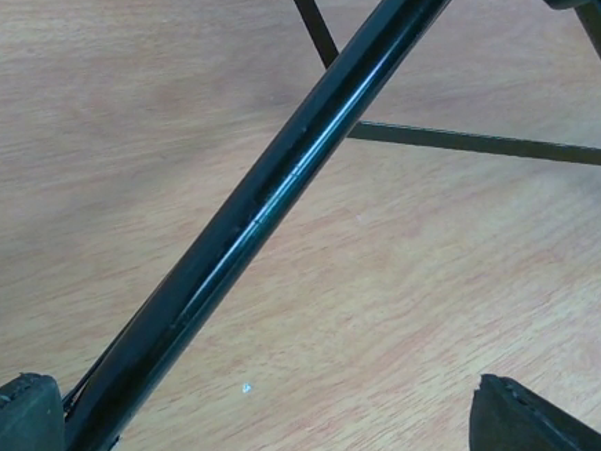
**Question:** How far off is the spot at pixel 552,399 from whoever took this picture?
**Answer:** 269 mm

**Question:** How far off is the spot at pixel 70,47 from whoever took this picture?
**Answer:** 244 mm

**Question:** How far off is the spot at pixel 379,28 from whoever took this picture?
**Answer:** 125 mm

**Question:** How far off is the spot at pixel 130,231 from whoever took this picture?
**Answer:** 219 mm

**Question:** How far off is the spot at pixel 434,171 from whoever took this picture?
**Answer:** 306 mm

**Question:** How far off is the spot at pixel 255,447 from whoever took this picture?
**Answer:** 202 mm

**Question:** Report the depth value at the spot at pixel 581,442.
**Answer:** 72 mm

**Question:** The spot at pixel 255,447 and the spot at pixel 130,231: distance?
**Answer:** 98 mm

